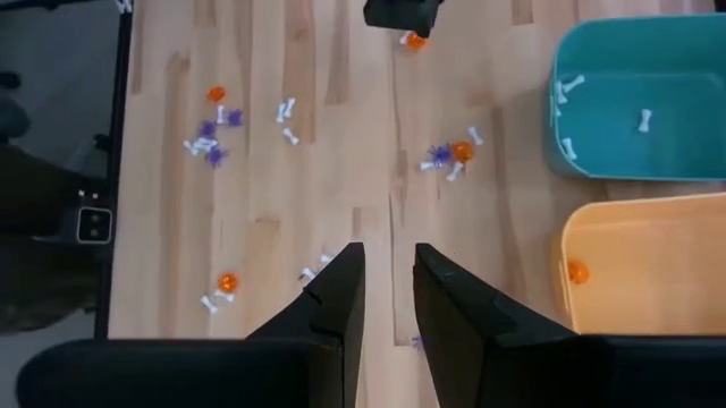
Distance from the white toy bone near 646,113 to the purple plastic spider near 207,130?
It's about 20.1 in.

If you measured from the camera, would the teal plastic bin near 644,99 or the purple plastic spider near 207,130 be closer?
That's the teal plastic bin.

